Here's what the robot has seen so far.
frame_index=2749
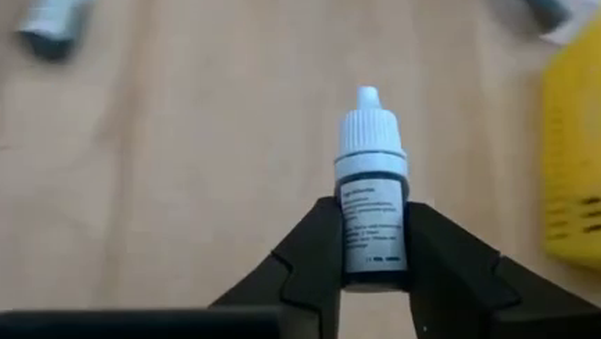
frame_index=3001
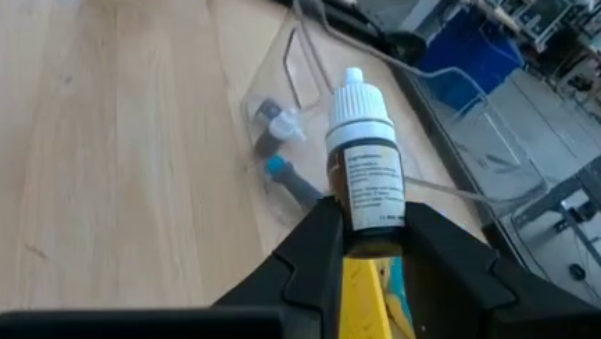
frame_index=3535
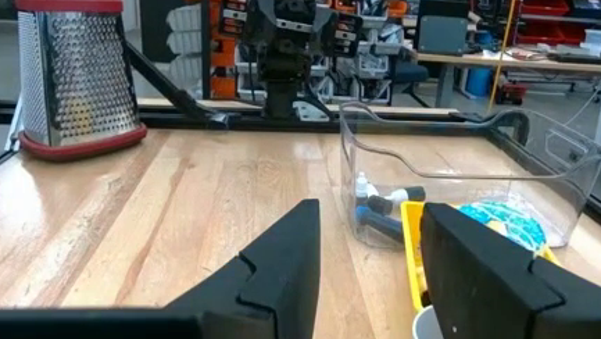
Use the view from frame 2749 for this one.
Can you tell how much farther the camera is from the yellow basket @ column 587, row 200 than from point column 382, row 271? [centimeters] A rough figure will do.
Approximately 13 cm
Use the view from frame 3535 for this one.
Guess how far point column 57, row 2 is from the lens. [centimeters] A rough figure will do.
Approximately 55 cm
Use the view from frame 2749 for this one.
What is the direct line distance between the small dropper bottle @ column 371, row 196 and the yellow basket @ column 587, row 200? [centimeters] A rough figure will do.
Approximately 18 cm
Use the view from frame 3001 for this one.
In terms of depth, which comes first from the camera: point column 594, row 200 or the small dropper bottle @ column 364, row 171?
The small dropper bottle @ column 364, row 171
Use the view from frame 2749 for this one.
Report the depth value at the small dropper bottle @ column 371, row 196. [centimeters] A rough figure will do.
Approximately 9 cm
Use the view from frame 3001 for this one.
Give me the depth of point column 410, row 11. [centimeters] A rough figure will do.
Approximately 379 cm
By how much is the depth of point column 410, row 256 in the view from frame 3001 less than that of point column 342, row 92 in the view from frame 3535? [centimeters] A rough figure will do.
236 cm
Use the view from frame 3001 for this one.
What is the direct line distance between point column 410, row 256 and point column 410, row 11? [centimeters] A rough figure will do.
Approximately 406 cm
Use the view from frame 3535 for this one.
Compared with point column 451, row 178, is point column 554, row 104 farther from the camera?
Yes
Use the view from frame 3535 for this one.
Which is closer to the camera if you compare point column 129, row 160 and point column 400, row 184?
Point column 400, row 184
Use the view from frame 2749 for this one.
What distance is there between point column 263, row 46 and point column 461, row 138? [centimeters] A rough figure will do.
Approximately 12 cm
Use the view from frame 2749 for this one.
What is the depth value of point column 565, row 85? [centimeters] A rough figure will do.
Approximately 26 cm
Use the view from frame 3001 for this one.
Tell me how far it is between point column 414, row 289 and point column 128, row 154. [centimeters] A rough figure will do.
Approximately 25 cm
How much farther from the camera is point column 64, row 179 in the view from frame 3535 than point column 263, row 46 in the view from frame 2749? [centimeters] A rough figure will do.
35 cm
